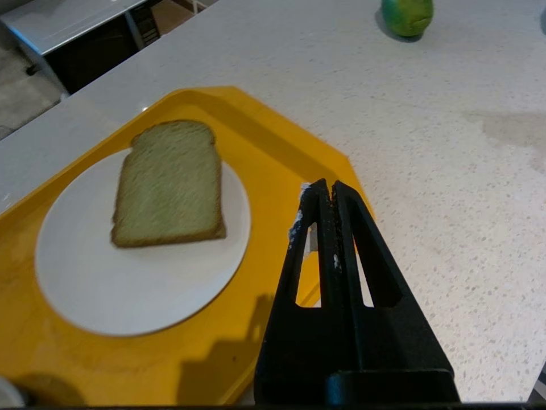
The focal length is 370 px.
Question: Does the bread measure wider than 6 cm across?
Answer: Yes

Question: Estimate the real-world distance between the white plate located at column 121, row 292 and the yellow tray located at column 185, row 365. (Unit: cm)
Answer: About 9.0 cm

